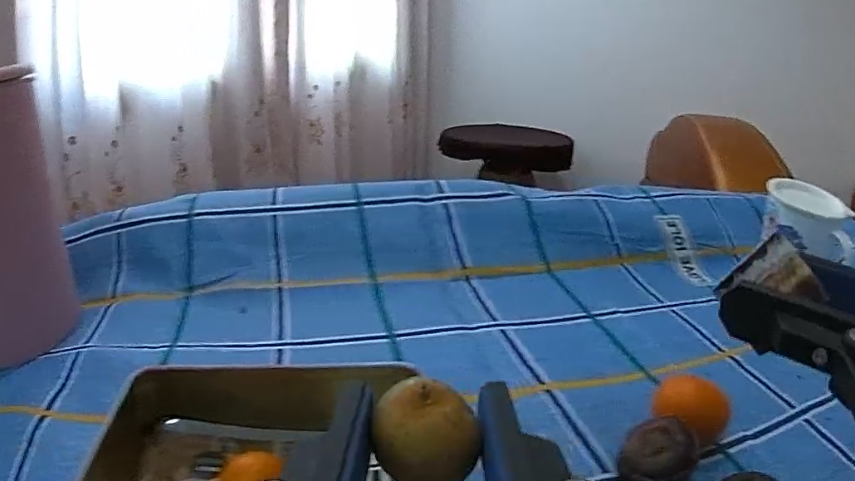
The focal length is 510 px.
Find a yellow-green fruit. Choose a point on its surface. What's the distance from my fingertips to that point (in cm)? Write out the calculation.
Where the fingertips would meet: pixel (422, 401), depth ≈ 13.1 cm
Yellow-green fruit: pixel (427, 430), depth ≈ 10.4 cm
Forward = object depth − fingertip depth = 10.4 − 13.1 = -2.7 cm
Right of the fingertips ≈ 0.1 cm
Down from the fingertips ≈ -0.1 cm
Distance = √(forward² + right² + down²) = √((-2.7)² + 0.1² + (-0.1)²) = 2.7 cm
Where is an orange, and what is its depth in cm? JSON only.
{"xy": [695, 400], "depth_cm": 23.4}
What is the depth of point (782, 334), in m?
0.116
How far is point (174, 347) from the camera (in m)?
0.323
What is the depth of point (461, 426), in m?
0.106
